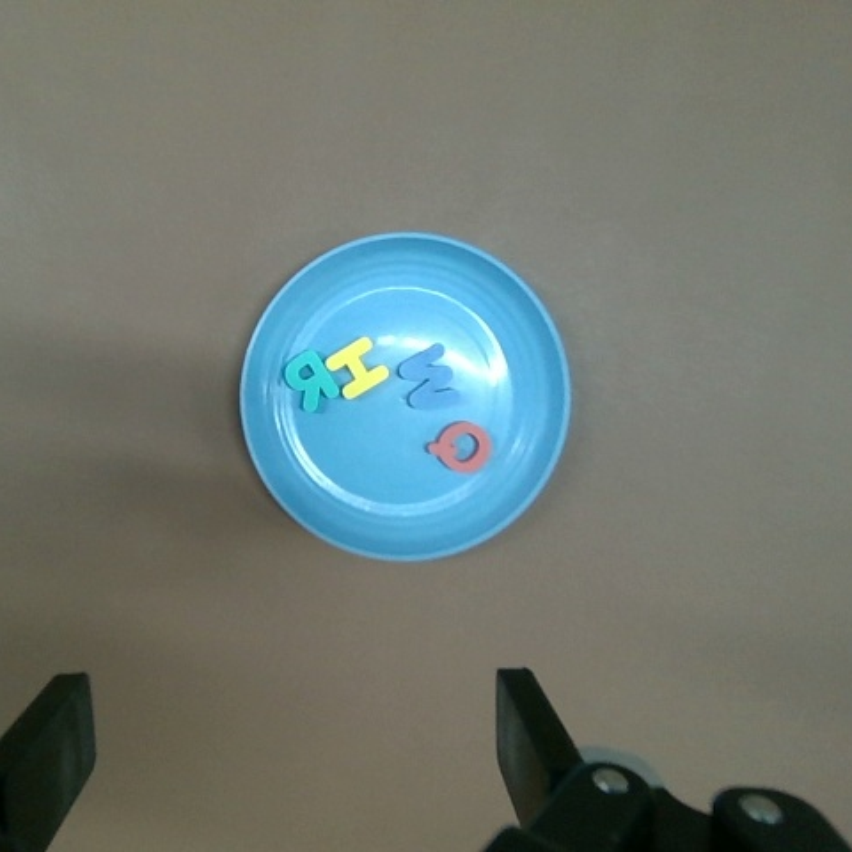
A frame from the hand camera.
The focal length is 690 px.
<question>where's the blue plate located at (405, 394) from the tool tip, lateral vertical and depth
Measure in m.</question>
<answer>0.053 metres to the right, 0.050 metres up and 0.270 metres forward, gripper frame.</answer>
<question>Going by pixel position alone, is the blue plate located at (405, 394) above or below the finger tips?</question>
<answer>The blue plate located at (405, 394) appears above the finger tips in the picture.</answer>
